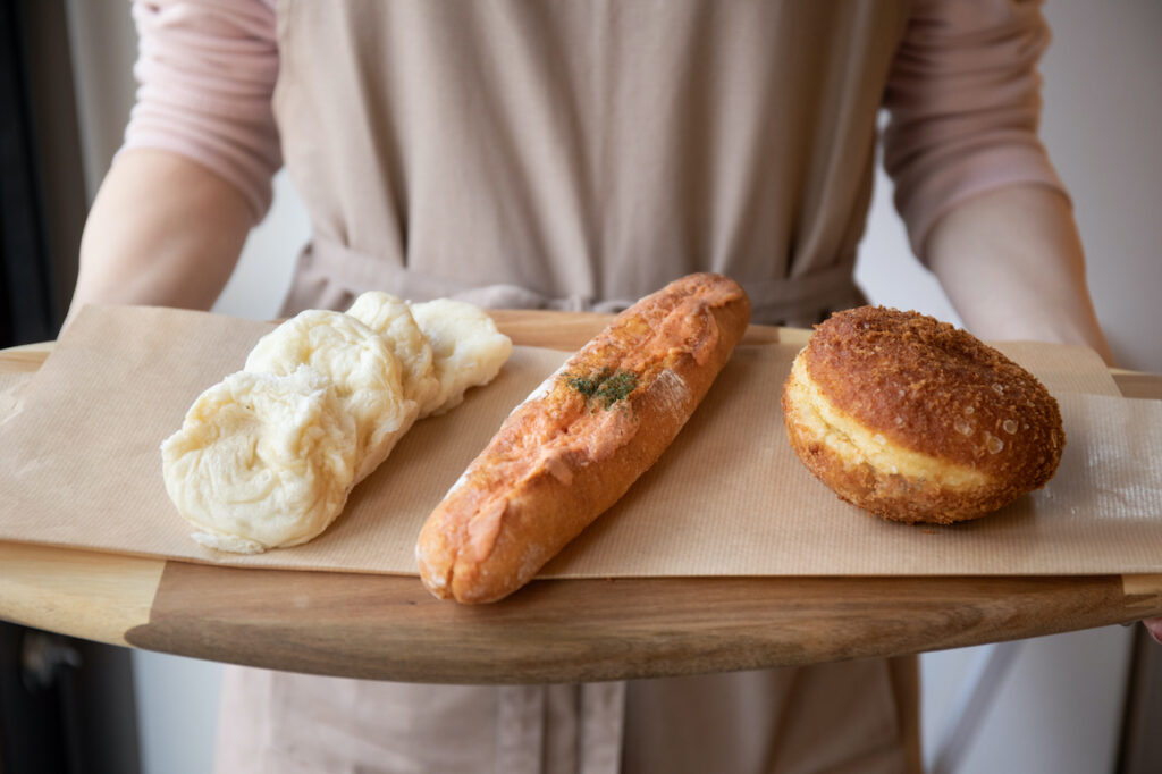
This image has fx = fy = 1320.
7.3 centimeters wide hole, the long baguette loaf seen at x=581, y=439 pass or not yes
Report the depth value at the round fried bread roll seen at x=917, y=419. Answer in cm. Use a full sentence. The round fried bread roll seen at x=917, y=419 has a depth from the camera of 45 centimeters.
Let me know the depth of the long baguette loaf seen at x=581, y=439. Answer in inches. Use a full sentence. The camera sees the long baguette loaf seen at x=581, y=439 at a depth of 18 inches.
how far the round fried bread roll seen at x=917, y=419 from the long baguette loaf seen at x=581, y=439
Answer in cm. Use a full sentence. Measured point to point, the round fried bread roll seen at x=917, y=419 and the long baguette loaf seen at x=581, y=439 are 12 centimeters apart.
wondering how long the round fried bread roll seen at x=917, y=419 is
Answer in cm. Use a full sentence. The estimate for the length of the round fried bread roll seen at x=917, y=419 is 10 centimeters.
